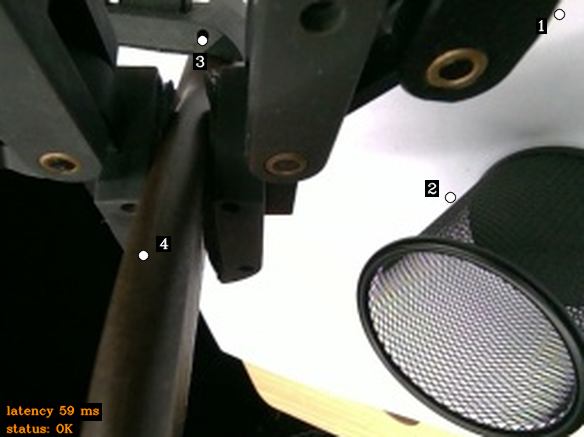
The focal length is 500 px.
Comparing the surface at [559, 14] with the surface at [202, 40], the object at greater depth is the surface at [559, 14].
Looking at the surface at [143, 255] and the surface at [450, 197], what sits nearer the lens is the surface at [143, 255].
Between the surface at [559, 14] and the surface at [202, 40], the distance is 0.157 m.
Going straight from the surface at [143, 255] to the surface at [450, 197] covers 0.246 m.
